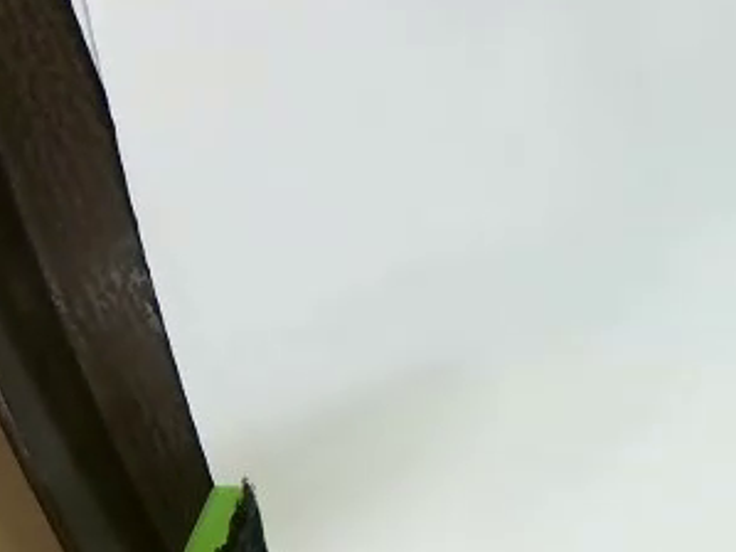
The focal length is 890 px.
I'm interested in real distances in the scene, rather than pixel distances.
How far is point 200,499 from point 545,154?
125 mm

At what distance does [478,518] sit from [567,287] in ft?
0.221

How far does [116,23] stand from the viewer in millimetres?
190

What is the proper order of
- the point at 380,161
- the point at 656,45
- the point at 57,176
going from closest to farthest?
the point at 57,176
the point at 380,161
the point at 656,45

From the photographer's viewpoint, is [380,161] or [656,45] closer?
[380,161]

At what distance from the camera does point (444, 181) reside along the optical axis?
0.222 meters

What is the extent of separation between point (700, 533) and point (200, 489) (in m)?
0.158

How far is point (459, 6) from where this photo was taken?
0.219 meters

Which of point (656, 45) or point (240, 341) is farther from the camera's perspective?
point (656, 45)

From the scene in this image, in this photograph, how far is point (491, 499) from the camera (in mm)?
233

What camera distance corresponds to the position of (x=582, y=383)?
0.789 ft

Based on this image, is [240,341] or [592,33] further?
[592,33]

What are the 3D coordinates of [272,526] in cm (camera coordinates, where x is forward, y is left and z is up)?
(21.2, 2.4, -6.1)

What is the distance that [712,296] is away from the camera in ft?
0.835

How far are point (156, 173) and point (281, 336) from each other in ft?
0.158

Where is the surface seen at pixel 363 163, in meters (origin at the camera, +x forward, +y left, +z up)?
(0.214, 0.001, 0.027)

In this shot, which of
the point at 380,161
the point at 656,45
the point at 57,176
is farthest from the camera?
the point at 656,45

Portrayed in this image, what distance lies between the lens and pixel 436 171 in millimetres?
221

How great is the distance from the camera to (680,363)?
0.828ft

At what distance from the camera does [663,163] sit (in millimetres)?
245

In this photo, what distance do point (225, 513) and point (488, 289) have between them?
0.365 feet

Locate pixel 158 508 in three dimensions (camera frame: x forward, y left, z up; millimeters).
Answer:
(202, 50, -55)
